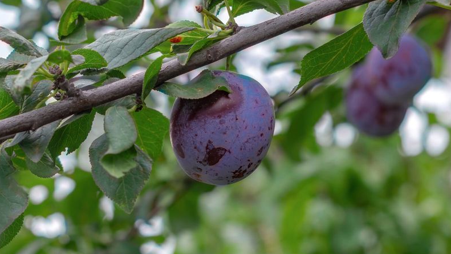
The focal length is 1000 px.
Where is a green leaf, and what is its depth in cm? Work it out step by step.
Position in the image: (132, 43)
Edge pixels: (88, 48), (193, 27)
Apparent span = √((193 - 88)² + (48 - 27)²) = 107 px
Physical span ≈ 3.8 cm
Distance from the camera = focal length · physical span / apparent span = 1000 · 3.8 / 107 = 35.5 cm
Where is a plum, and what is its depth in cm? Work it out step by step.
Position in the image: (223, 130)
Edge pixels: (185, 171), (264, 88)
Apparent span = √((264 - 185)² + (171 - 88)²) = 115 px
Physical span ≈ 4.2 cm
Distance from the camera = focal length · physical span / apparent span = 1000 · 4.2 / 115 = 36.5 cm
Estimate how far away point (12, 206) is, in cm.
34.9
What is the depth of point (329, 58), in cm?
38.2
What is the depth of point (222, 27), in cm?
36.6
